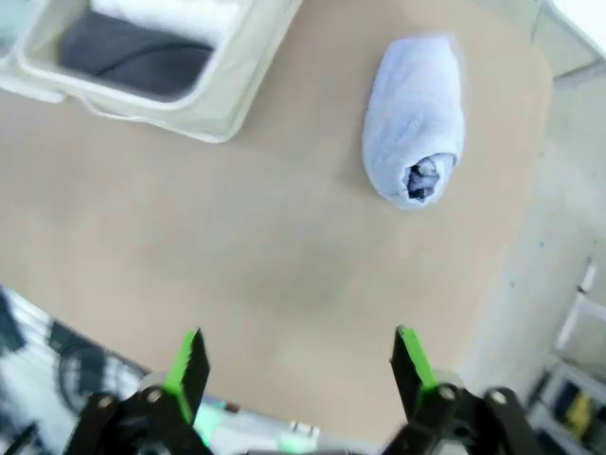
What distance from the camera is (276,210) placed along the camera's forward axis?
364 millimetres

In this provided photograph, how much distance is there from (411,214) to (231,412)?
439 millimetres

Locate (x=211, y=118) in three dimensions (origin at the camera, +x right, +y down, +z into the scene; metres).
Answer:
(-0.077, -0.097, 0.268)

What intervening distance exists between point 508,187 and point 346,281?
0.23 m

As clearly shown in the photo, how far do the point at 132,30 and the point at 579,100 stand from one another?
6.547 feet

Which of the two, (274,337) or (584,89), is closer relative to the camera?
(274,337)

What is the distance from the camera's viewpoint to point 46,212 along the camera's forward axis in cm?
35.3

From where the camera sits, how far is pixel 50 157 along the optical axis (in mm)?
345

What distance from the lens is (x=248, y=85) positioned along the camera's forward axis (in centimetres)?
30.9

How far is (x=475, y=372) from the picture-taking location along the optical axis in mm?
1398

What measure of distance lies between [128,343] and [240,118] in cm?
30.2

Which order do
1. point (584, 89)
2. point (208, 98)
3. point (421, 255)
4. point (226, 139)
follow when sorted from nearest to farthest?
point (208, 98), point (226, 139), point (421, 255), point (584, 89)

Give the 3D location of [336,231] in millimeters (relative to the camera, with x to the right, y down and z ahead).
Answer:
(35, -3, 370)

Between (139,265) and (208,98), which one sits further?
(139,265)

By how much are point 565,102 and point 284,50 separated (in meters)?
1.71

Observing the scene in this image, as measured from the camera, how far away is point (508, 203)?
0.37m

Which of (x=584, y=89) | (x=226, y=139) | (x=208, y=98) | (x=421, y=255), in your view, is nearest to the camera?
(x=208, y=98)

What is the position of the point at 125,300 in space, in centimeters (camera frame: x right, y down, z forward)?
(-21.4, 7.9, 37.0)

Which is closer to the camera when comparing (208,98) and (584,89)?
(208,98)

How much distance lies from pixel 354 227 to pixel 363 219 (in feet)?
0.04

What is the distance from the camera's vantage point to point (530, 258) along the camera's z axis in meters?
1.36

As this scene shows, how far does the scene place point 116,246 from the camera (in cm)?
36.2

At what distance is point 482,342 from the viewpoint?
1.38 metres
